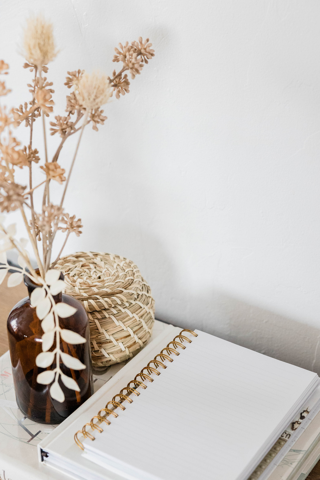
Q1. Need depth of the gold spiral binding at (133, 389) from the camera.
(A) 28.5 inches (B) 47.2 inches
A1. (A) 28.5 inches

Q2. How far is the vase neck at (36, 285) from me, looking through this camera?
(A) 26.4 inches (B) 5.2 inches (C) 8.9 inches (D) 15.3 inches
A2. (A) 26.4 inches

Q3. Using depth, how far is the brown glass bottle vase at (31, 348) from the gold spiral binding at (133, 389)?
(A) 16.0 inches (B) 8.5 inches (C) 4.5 inches (D) 30.1 inches
A3. (C) 4.5 inches

Q4. Can you tell how far the brown glass bottle vase at (31, 348) is from the camera?
(A) 8.7 inches (B) 12.8 inches (C) 27.6 inches (D) 18.8 inches
A4. (C) 27.6 inches

Q5. Camera distance of the spot at pixel (176, 162)?
(A) 16.1 inches (B) 32.6 inches
A5. (B) 32.6 inches

Q6. Is the spot at pixel (154, 269) nearer to the point the photo was taken from than the spot at pixel (303, 9)?
(A) No (B) Yes
A6. (A) No

Q7. what is distance of the spot at pixel (158, 86) to the camera
(A) 139.0 inches (B) 31.6 inches (C) 66.2 inches
A7. (B) 31.6 inches

Q8. How far do you reckon the spot at pixel (154, 269) is from the vase neck at (36, 285)?
(A) 17.7 inches (B) 10.8 inches
A8. (B) 10.8 inches

